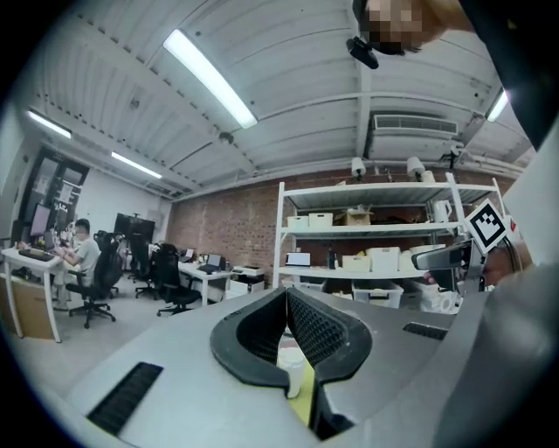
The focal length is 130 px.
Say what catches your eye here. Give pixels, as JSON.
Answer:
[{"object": "bottle", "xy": [293, 374]}]

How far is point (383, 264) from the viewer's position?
1.00m

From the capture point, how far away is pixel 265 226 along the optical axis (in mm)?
2309

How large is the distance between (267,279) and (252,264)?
1.229ft

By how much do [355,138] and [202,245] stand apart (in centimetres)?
374.5

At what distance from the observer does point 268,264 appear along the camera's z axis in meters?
2.13

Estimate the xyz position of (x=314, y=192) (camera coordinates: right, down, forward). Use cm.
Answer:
(33.4, -33.4, 139.9)

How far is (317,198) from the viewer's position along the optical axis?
161.2 centimetres

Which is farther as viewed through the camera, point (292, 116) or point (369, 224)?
point (292, 116)

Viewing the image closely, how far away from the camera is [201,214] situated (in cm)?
309.0

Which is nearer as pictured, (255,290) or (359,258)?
(359,258)

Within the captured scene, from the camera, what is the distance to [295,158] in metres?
2.41

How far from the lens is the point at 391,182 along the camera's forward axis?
1.20m

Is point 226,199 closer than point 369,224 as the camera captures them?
No

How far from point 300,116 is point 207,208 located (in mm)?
2841

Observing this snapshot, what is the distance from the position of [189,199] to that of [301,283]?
407.3cm

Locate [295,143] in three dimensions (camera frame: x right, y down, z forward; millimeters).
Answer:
(194, -1323, 2031)

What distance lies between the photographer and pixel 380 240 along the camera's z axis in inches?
61.88
